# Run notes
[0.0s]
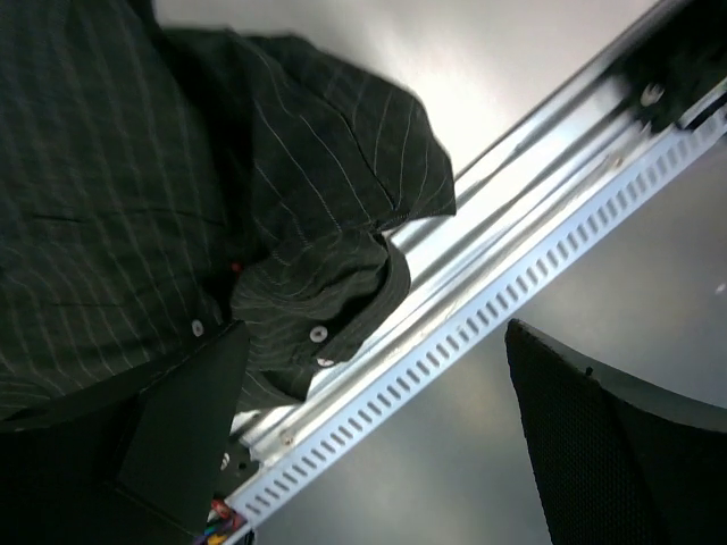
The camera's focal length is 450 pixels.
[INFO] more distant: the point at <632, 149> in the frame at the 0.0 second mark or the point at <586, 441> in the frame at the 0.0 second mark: the point at <632, 149> in the frame at the 0.0 second mark
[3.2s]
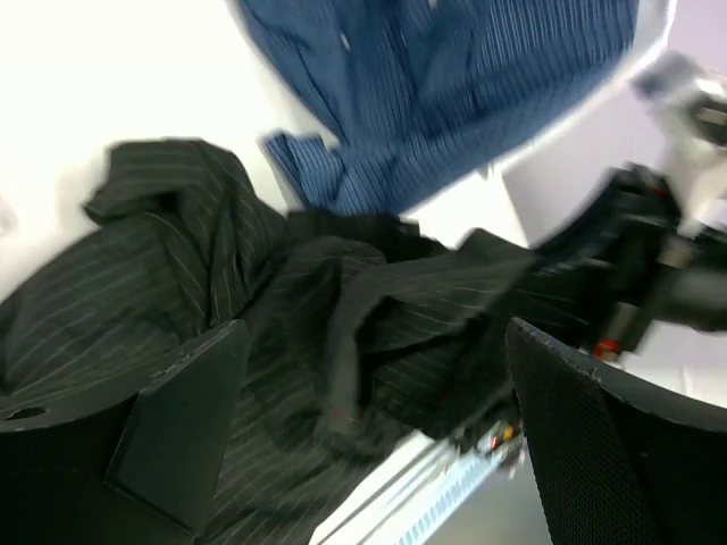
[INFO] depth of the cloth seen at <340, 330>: 31cm
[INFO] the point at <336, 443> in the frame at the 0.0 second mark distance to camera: 39cm
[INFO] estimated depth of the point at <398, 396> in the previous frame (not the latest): 39cm
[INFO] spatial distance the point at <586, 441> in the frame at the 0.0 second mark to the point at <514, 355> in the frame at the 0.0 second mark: 5cm
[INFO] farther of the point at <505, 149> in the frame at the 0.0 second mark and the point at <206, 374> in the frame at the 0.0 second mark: the point at <505, 149> in the frame at the 0.0 second mark
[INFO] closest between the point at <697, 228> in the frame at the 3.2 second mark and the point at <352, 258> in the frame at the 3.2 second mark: the point at <697, 228> in the frame at the 3.2 second mark
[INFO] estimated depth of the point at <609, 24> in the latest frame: 37cm
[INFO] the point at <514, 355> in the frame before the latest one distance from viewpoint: 14cm
